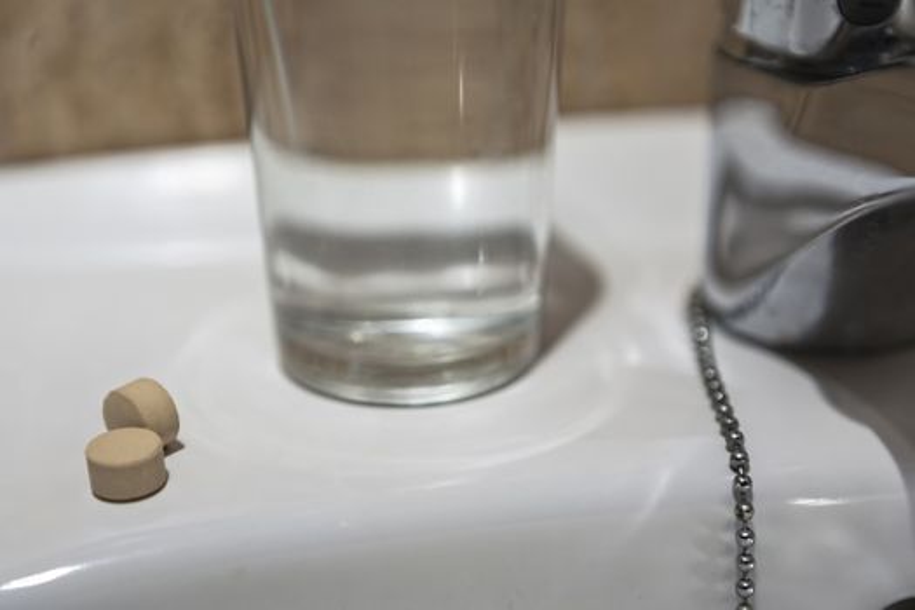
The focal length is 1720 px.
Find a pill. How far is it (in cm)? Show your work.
Location: (126, 464)
Edges: (89, 469), (164, 459)
Apparent size = √((164 - 89)² + (469 - 459)²) = 76 px
Physical size ≈ 1.4 cm
Depth = focal length · physical size / apparent size = 1720 · 1.4 / 76 = 31.7 cm
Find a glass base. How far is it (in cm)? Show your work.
Location: (408, 356)
Edges: (283, 363), (534, 352)
Apparent size = √((534 - 283)² + (363 - 352)²) = 251 px
Physical size ≈ 5.4 cm
Depth = focal length · physical size / apparent size = 1720 · 5.4 / 251 = 37.0 cm
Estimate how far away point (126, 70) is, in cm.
43.3
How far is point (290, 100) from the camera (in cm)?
36.6
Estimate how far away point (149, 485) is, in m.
0.331
